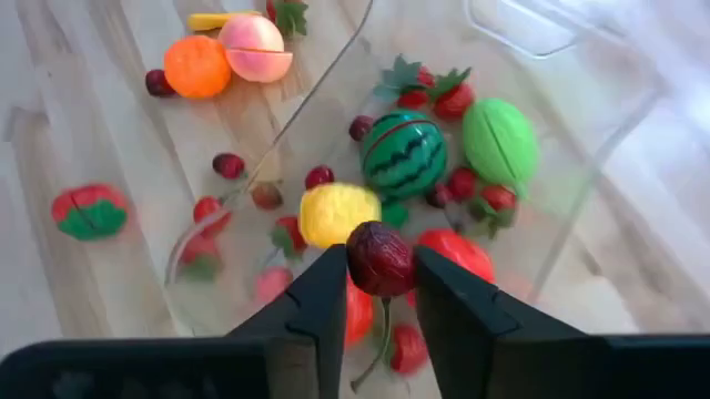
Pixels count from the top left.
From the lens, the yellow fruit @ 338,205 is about 240 millimeters away.
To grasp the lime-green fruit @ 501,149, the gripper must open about 50 millimeters.
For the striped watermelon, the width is 58 millimeters.
